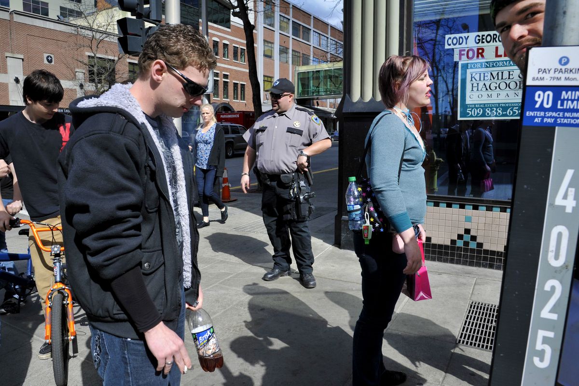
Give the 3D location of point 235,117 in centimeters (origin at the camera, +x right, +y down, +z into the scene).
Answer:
(-418, -581, 3412)

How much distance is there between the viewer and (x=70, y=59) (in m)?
34.0

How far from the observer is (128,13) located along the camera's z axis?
2900cm

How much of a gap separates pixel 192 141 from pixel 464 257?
616cm

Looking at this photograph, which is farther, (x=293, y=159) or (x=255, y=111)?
(x=255, y=111)

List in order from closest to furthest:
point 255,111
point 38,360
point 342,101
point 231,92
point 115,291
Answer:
1. point 115,291
2. point 38,360
3. point 342,101
4. point 255,111
5. point 231,92

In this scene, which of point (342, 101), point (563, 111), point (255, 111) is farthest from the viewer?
point (255, 111)

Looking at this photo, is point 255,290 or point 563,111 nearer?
point 563,111

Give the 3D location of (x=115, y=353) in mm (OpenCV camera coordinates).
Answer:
(-617, 569, 1569)

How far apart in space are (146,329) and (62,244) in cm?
243

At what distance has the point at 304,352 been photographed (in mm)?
3299

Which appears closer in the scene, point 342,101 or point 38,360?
point 38,360

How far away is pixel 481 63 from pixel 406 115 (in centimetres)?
315

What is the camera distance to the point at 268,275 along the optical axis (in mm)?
4832

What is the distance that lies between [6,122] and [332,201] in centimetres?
723

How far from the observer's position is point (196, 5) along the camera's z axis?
974 inches

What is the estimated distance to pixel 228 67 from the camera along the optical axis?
4622 centimetres

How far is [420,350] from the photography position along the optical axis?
129 inches

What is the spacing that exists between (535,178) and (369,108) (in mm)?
4538

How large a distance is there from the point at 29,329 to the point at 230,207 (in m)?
5.66

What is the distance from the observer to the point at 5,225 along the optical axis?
3.22 m

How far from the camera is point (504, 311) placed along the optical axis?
43.0 inches

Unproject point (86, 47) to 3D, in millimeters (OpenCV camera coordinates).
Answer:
(-15342, -10974, 33469)
